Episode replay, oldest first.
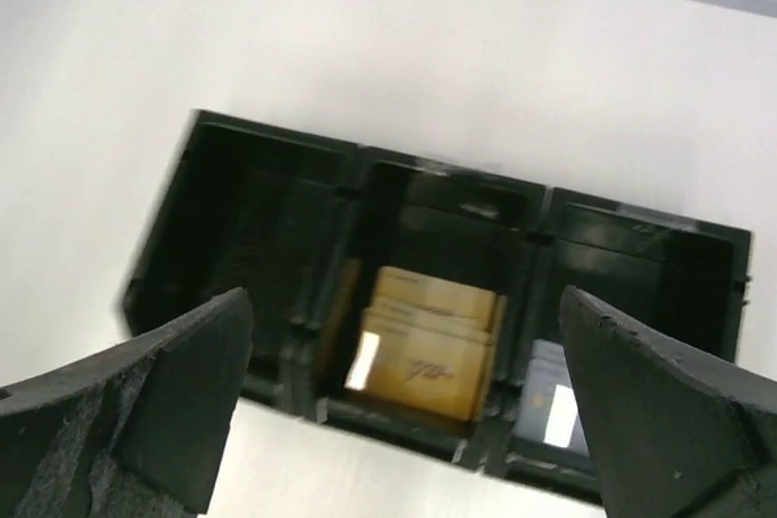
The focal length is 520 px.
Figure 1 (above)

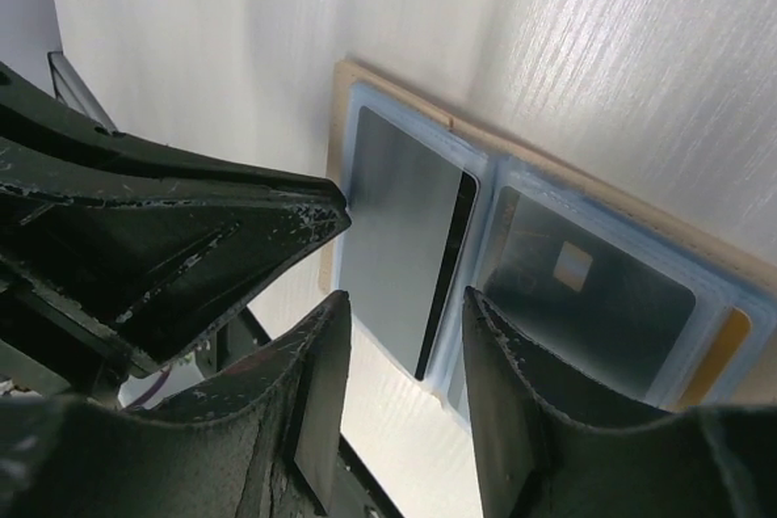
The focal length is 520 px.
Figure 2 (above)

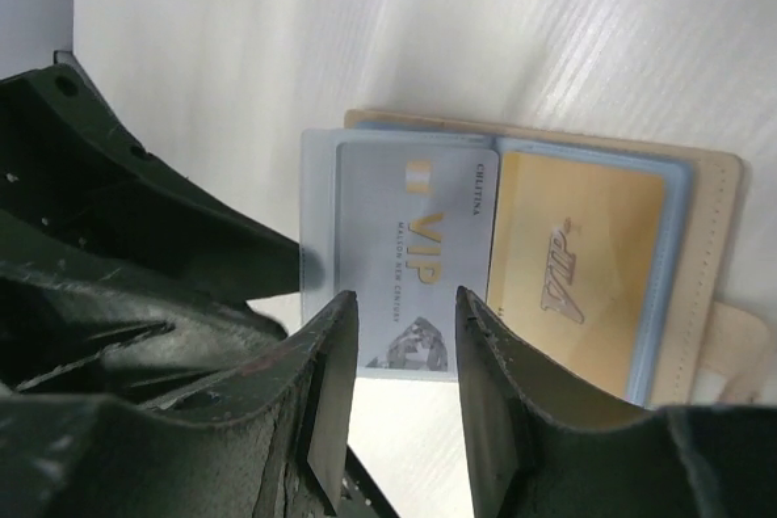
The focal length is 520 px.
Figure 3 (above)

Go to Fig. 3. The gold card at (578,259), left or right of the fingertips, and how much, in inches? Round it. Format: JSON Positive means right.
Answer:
{"right_in": 2}
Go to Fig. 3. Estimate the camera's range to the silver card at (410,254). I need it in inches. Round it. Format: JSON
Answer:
{"answer_in": 7}
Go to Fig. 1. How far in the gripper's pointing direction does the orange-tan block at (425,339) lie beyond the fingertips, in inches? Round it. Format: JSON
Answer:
{"answer_in": 4}
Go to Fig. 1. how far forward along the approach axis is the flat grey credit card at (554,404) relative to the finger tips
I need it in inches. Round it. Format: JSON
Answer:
{"answer_in": 2}
